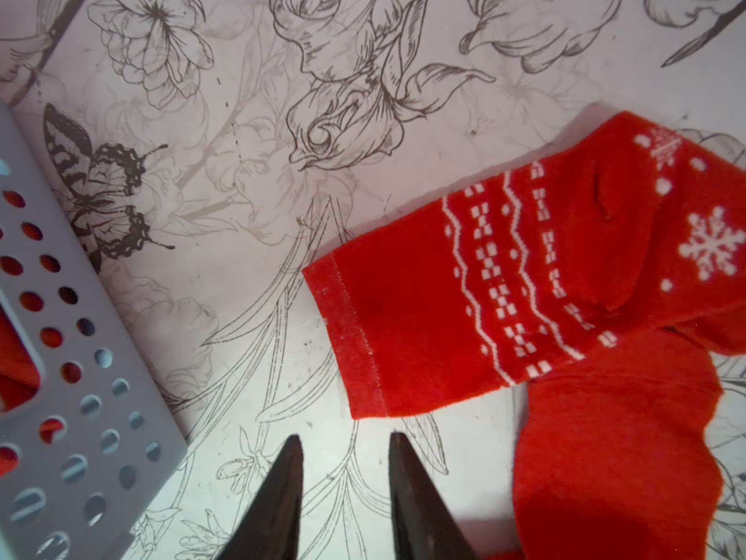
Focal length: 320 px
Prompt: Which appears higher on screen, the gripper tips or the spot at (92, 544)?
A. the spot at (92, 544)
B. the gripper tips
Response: B

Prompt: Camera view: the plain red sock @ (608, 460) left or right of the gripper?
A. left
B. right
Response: B

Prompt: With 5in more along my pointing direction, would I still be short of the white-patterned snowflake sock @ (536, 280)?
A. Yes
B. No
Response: B

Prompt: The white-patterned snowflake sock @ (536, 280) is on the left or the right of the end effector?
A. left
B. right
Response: B

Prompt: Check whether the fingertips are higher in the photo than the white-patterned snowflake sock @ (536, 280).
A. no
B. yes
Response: A

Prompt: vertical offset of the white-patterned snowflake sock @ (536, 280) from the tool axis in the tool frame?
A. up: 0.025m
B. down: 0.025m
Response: A

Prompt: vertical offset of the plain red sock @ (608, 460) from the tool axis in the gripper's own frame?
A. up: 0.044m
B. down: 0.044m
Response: B

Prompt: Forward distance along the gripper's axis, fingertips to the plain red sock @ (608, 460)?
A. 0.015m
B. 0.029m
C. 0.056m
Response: B

